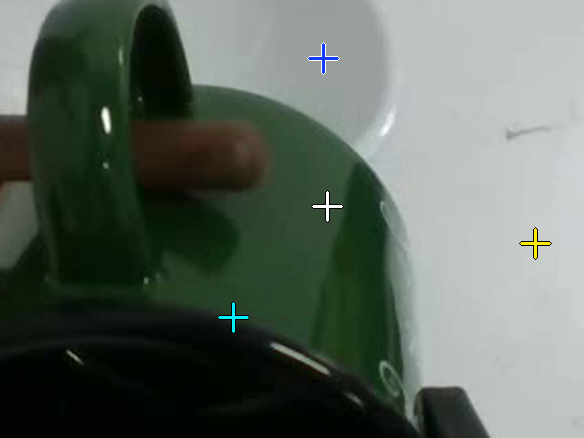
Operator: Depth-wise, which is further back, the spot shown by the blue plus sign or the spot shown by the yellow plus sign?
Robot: the spot shown by the yellow plus sign
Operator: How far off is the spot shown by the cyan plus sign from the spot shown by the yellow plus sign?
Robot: Close to 32cm.
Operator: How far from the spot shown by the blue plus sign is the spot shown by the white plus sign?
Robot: Roughly 19cm.
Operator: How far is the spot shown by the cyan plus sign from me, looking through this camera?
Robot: The depth is 14cm.
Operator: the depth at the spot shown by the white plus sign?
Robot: Roughly 19cm from the viewpoint.
